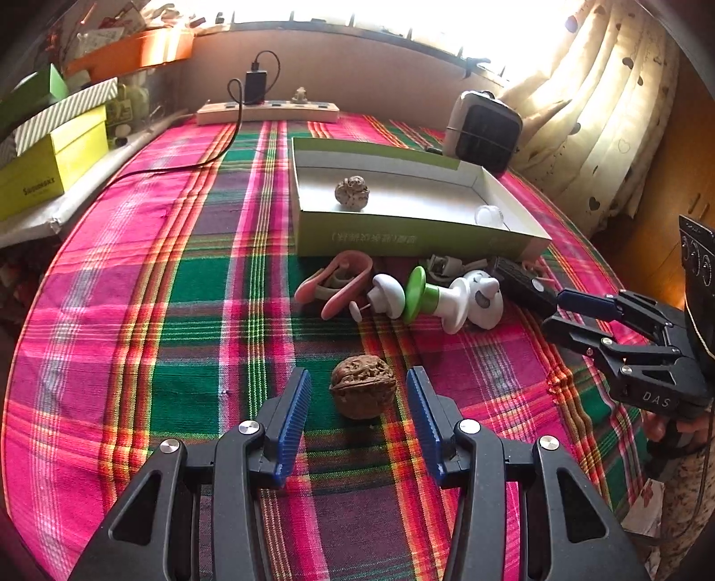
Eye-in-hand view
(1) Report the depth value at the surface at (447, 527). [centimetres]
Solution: 9.1
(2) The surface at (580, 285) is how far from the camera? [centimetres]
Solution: 25.4
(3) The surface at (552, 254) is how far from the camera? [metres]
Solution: 0.277
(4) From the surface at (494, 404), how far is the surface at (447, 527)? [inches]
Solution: 3.0
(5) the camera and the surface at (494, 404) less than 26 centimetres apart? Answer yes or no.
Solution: Yes
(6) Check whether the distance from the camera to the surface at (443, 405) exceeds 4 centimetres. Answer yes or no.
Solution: Yes
